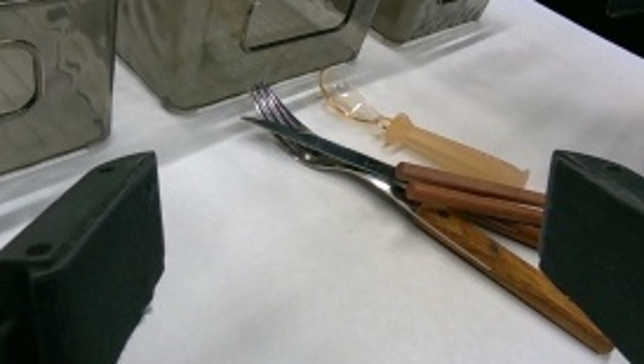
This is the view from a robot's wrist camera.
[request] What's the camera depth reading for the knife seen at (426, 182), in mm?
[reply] 235mm.
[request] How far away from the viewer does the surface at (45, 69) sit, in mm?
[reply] Looks like 179mm.
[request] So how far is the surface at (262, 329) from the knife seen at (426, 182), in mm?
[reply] Roughly 100mm in a straight line.
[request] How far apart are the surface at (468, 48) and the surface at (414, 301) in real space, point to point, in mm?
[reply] Estimated: 270mm.
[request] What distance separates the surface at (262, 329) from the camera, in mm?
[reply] It's 188mm away.
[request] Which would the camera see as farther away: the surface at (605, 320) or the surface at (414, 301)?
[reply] The surface at (414, 301), I'd say.
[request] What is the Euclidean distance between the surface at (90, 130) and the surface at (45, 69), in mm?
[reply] I'd say 41mm.
